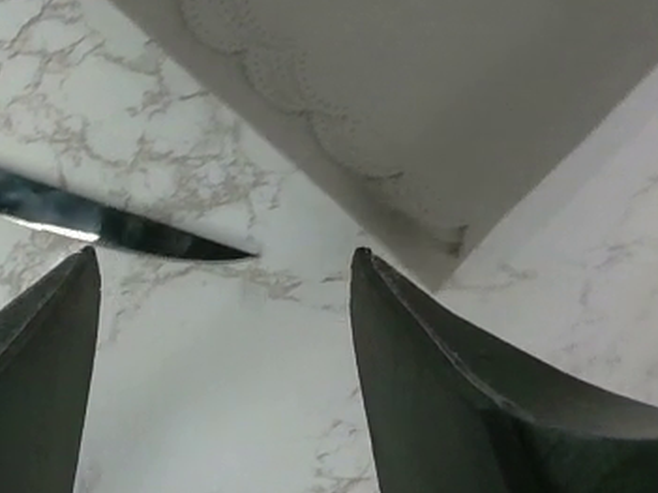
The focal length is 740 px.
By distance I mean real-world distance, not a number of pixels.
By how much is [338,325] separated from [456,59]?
117 mm

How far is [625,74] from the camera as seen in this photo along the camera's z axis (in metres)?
0.295

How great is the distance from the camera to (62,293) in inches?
4.59

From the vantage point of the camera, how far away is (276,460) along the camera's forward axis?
12.65 inches

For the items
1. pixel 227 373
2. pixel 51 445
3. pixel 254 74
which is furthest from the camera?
pixel 227 373

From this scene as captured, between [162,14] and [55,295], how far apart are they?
0.555 ft

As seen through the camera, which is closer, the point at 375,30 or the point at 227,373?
the point at 375,30

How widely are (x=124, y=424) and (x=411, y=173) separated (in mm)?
155

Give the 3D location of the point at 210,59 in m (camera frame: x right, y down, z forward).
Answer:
(-0.044, -0.069, 0.264)

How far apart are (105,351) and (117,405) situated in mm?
24

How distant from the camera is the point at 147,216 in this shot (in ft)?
0.926

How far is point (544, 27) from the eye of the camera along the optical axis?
0.940 ft

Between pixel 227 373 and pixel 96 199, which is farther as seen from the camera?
pixel 227 373

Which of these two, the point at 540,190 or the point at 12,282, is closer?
the point at 12,282

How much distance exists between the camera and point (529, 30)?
0.937ft

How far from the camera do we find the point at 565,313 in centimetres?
33.5

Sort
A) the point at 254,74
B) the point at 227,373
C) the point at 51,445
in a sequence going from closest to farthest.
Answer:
the point at 51,445 < the point at 254,74 < the point at 227,373

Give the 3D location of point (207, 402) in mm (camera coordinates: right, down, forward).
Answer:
(-51, 64, 308)

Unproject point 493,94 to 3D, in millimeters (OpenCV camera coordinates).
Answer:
(63, -59, 287)

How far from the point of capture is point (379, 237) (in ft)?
0.959

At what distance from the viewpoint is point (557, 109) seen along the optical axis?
292 millimetres

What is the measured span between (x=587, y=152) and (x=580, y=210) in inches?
0.97
